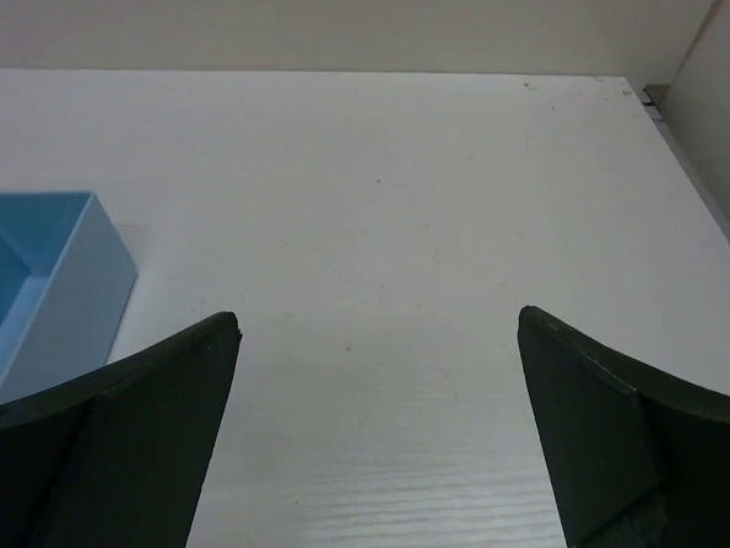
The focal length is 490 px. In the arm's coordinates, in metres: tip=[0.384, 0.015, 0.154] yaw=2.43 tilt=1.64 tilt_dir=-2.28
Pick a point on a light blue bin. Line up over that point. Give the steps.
Light blue bin: at (66, 264)
Spot straight below the gripper: (379, 477)
Gap right in the picture: about -0.161 m
Gap up in the picture: about 0.078 m
Picture right, in the arm's axes = (cos(yaw), sin(yaw)) = (cos(2.43), sin(2.43)) = (-0.757, 0.653)
Picture up, in the arm's axes = (-sin(yaw), cos(yaw)) = (-0.653, -0.757)
Move = gap right * picture right + gap up * picture up = -0.161 * (-0.757, 0.653) + 0.078 * (-0.653, -0.757) = (0.071, -0.164) m
Goal = tip + move = (0.384, 0.015) + (0.071, -0.164) = (0.455, -0.149) m
Length of the move = sqrt(0.071^2 + (-0.164)^2) = 0.179 m
Lined up to begin with (within 0.02 m)? 0.179 >= 0.02, so no
